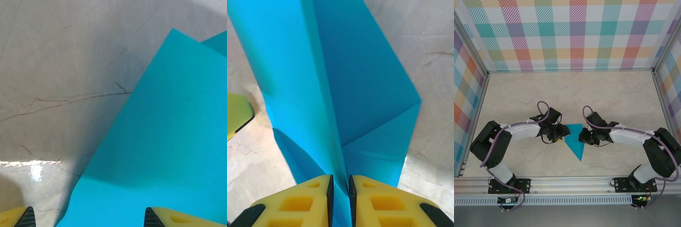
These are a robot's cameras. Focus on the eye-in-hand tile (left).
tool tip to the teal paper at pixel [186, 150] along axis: 3 centimeters.
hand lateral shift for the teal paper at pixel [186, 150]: Right 5 centimeters.
